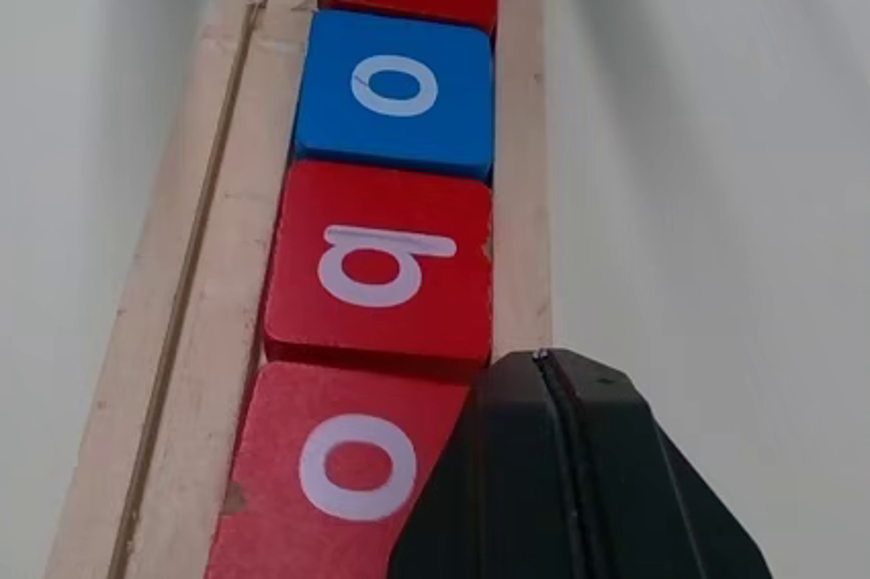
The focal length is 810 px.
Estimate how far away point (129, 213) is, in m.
0.125
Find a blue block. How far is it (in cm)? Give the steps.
Pixel: (396, 93)
Endpoints: (303, 81), (492, 105)
Size in the image = √((492 − 303)² + (105 − 81)²) = 191 px
True size ≈ 3.1 cm
Distance = focal length × true size ÷ size in the image = 810 × 3.1 ÷ 191 = 13.1 cm
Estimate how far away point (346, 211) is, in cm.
12.0
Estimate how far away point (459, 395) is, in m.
0.108
